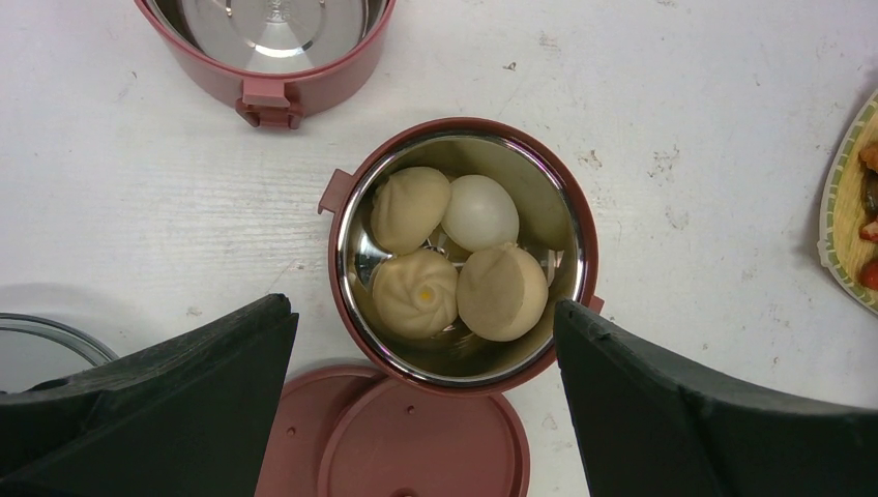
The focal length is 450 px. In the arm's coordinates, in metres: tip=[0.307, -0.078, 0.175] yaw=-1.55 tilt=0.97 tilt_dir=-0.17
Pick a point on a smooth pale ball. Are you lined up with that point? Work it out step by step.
Smooth pale ball: at (479, 222)
Spot straight below the gripper: (374, 292)
Gap right in the image ≈ 0.063 m
Gap up in the image ≈ 0.045 m
Image right, in the arm's axes = (cos(yaw), sin(yaw)) = (cos(-1.55), sin(-1.55)) = (0.021, -1.000)
Image up, in the arm's axes = (-sin(yaw), cos(yaw)) = (1.000, 0.021)
Move = gap right × image right + gap up × image up = 0.063 × (0.021, -1.000) + 0.045 × (1.000, 0.021) = (0.046, -0.062) m
Goal = tip + move = (0.307, -0.078) + (0.046, -0.062) = (0.353, -0.140) m
Distance to move = √(0.046² + (-0.062)²) = 0.077 m
Lined up (within 0.02 m)? 0.077 ≥ 0.02, so no
